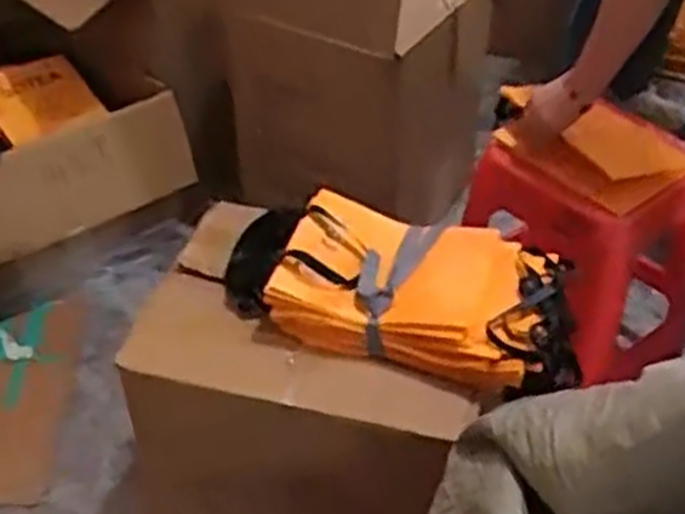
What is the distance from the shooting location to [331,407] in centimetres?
119.5

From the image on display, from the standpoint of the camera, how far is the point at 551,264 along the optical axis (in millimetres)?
1199

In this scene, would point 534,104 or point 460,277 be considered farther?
point 534,104

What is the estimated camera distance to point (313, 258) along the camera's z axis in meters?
1.21

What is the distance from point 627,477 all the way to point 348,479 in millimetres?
684

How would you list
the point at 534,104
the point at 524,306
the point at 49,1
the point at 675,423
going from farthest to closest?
the point at 49,1
the point at 534,104
the point at 524,306
the point at 675,423

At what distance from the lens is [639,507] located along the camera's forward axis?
608 mm

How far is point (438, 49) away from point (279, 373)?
2.591ft

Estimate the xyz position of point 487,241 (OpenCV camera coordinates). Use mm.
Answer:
(195, -20, 1233)

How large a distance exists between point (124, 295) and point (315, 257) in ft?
2.51

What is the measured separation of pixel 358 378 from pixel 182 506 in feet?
0.97

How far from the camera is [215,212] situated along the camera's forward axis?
53.91 inches

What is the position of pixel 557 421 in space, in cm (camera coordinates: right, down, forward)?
(15.8, 12.1, 66.9)

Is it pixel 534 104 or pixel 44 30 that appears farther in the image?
pixel 44 30

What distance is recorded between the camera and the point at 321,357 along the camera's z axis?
119.8cm

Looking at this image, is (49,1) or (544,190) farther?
(49,1)

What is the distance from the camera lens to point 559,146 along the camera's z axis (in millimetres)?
1391

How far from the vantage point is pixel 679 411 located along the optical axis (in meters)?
0.54

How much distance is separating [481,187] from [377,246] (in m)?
0.24

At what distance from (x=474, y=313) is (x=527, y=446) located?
1.607 ft

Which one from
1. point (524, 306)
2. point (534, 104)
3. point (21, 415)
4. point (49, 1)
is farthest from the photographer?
point (21, 415)

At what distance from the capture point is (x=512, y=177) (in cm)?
144.0

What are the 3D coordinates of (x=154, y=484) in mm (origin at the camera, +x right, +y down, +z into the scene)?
(-240, 292, 1202)
